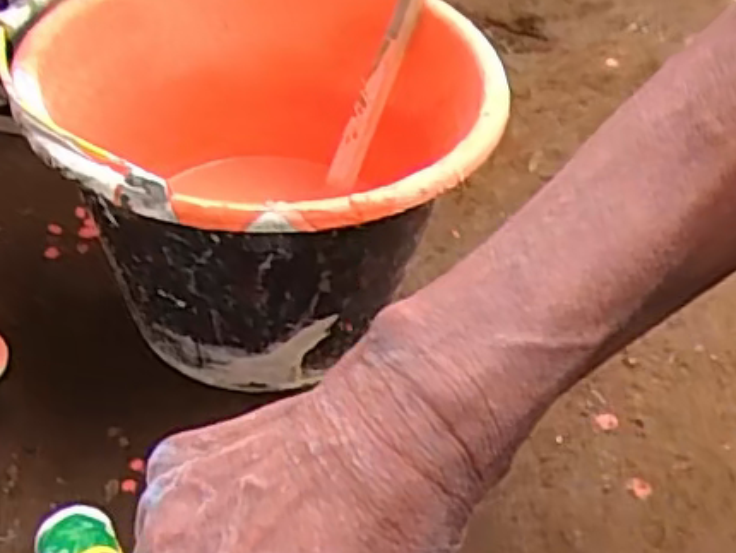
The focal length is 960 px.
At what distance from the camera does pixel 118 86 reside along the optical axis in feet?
2.196

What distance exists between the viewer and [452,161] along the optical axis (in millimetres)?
514

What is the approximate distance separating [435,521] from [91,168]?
0.309 meters

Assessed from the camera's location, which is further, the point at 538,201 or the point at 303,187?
the point at 303,187

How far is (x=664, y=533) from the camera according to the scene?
0.592m

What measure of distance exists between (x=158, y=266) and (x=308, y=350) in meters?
0.115

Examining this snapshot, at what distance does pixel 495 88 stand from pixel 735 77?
29.0cm

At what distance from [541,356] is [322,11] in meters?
0.496

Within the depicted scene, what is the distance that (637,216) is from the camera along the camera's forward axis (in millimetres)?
277

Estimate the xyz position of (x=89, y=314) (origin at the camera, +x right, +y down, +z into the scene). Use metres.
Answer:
(-0.200, 0.027, 0.686)

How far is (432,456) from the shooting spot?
0.844ft

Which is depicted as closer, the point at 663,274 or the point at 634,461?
the point at 663,274

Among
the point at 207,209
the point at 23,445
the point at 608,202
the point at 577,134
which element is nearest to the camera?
the point at 608,202

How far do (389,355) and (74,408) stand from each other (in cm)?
40.9

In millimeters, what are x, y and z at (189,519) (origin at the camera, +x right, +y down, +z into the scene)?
(-48, 65, 257)

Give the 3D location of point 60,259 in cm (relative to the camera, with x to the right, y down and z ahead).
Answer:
(-24.0, -1.3, 74.4)

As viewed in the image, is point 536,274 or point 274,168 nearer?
point 536,274

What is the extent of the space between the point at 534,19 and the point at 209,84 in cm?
54.1

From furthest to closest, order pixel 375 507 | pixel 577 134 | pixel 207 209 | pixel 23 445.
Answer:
pixel 577 134, pixel 23 445, pixel 207 209, pixel 375 507

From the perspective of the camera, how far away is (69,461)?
602 millimetres

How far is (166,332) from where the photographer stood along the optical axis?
62.1cm

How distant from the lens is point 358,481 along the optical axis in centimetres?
25.4

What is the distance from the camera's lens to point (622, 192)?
0.280 metres
